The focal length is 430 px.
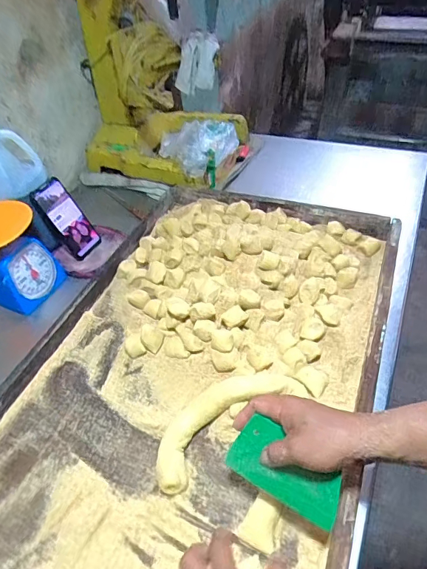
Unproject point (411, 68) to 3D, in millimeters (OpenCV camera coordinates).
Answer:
(888, -971, 1910)

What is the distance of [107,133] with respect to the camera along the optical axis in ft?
3.861

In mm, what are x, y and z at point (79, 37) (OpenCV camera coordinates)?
(-338, -622, 1070)

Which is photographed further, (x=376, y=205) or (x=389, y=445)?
(x=376, y=205)

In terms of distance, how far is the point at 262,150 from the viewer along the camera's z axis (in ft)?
4.125

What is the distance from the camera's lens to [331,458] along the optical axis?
411 millimetres

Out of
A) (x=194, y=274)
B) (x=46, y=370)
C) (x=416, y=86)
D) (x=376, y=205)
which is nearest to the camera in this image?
(x=46, y=370)

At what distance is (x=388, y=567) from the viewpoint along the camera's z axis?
1144 millimetres

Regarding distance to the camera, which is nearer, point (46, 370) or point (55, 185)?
point (46, 370)

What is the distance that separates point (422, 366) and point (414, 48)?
1.307 m

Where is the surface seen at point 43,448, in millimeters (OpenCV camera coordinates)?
(-241, 234, 604)

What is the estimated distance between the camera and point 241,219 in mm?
905

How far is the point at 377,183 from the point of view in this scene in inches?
48.37

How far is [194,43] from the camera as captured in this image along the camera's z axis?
1.087 meters

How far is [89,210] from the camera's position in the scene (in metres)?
1.133

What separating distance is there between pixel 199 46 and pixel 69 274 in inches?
26.24

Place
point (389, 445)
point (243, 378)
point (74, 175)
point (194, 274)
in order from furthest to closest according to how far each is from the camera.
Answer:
1. point (74, 175)
2. point (194, 274)
3. point (243, 378)
4. point (389, 445)

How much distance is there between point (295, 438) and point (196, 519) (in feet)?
0.636

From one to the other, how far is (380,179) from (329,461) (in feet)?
3.297

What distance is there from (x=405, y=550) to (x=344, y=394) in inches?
33.17

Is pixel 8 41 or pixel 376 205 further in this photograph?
pixel 376 205

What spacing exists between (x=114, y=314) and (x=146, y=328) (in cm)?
10.8

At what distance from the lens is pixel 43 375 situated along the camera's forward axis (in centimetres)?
69.6
